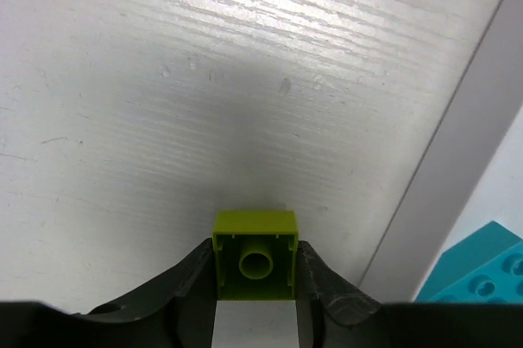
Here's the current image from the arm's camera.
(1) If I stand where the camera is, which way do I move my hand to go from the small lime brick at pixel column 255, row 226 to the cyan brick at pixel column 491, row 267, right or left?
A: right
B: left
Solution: A: right
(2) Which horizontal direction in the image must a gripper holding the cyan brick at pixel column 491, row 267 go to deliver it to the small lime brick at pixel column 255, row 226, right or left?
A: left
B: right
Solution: A: left
